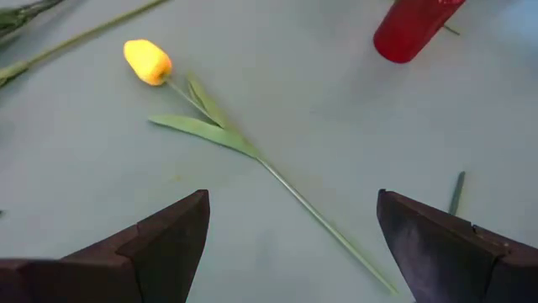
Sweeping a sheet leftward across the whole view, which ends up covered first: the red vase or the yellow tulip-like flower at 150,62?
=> The red vase
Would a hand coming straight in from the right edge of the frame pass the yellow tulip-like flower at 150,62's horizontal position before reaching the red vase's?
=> No
